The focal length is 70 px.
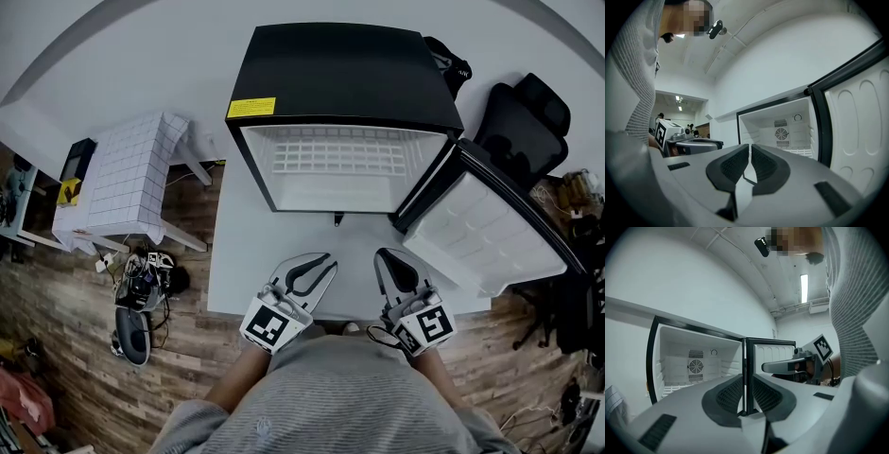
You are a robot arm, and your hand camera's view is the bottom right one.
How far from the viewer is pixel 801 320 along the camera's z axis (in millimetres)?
3140

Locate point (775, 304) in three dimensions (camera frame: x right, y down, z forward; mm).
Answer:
(1242, -1591, 2780)

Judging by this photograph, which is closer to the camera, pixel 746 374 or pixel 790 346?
pixel 746 374

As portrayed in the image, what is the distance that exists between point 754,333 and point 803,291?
2.10 m

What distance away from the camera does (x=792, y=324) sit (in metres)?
3.40

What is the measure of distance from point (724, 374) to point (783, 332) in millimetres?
3898

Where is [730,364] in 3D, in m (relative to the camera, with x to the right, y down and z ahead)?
(-0.107, 0.154, 0.431)

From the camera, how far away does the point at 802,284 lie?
4.437ft

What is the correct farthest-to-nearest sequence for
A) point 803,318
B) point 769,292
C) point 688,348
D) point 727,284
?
1. point 803,318
2. point 769,292
3. point 727,284
4. point 688,348

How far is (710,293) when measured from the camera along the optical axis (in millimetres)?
878

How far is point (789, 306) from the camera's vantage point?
2907 millimetres

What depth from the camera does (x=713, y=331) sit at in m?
0.28

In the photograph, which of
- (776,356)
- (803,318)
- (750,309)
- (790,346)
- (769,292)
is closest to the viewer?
(776,356)

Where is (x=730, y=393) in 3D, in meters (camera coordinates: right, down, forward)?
(-0.020, 0.069, 0.079)

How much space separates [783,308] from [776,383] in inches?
148.90

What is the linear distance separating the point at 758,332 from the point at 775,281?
1918 millimetres

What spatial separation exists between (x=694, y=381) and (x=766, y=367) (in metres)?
0.44

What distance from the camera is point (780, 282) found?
6.213ft

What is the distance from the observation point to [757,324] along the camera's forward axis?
1966 mm

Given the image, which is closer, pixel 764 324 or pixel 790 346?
pixel 790 346

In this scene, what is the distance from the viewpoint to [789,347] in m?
0.49

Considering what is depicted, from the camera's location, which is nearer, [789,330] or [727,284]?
[727,284]

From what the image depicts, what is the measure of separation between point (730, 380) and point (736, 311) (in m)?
1.39
